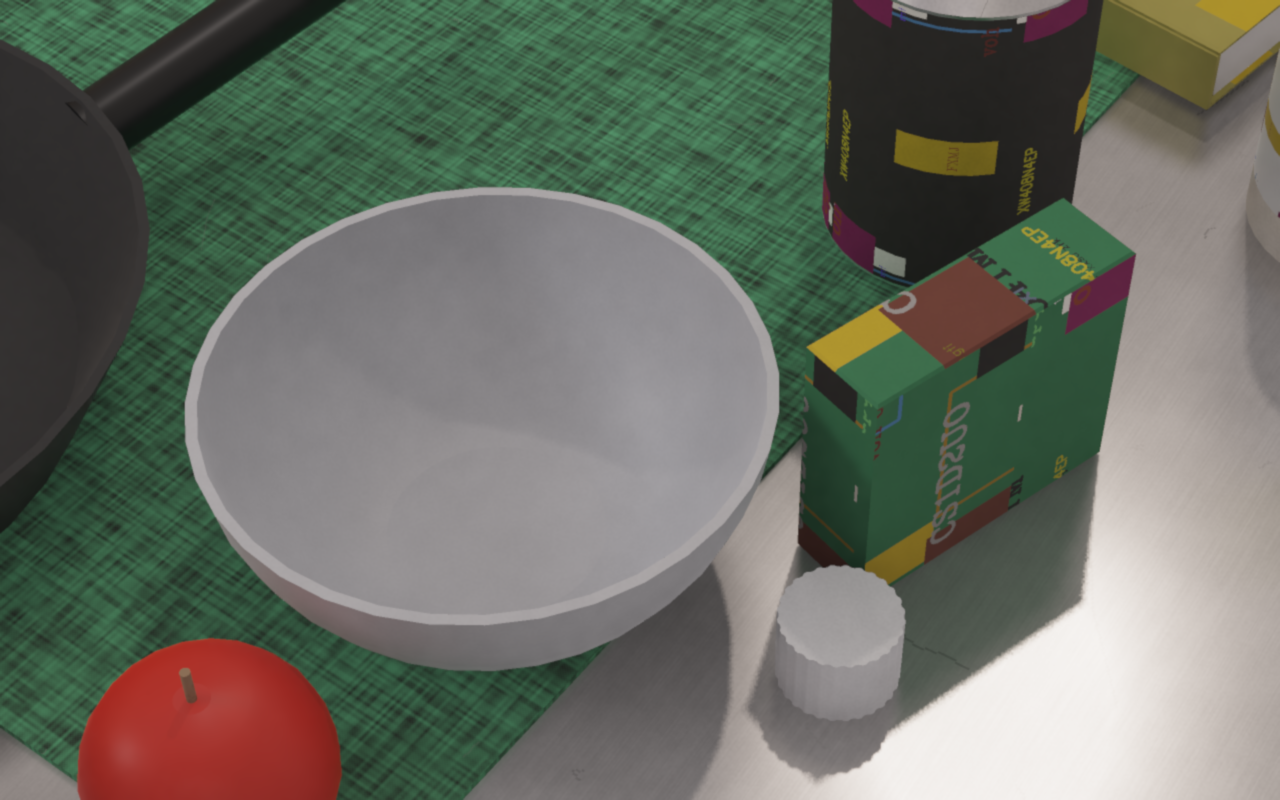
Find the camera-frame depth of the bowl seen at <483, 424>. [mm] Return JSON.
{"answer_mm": 667}
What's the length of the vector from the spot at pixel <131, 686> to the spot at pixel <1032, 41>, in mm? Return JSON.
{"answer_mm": 284}
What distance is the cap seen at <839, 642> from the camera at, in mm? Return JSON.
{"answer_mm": 596}
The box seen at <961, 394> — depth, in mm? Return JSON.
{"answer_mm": 596}
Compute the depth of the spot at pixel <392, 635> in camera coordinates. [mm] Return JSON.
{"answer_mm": 562}
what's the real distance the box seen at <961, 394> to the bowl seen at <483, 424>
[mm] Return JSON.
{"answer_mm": 142}
